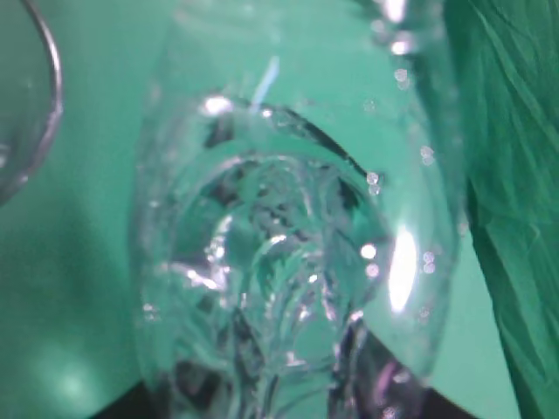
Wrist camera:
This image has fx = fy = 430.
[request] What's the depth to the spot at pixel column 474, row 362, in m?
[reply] 0.347 meters.
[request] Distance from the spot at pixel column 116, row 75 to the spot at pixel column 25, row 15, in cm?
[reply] 4.1 centimeters.
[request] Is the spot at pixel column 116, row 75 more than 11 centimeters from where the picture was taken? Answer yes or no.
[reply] Yes.
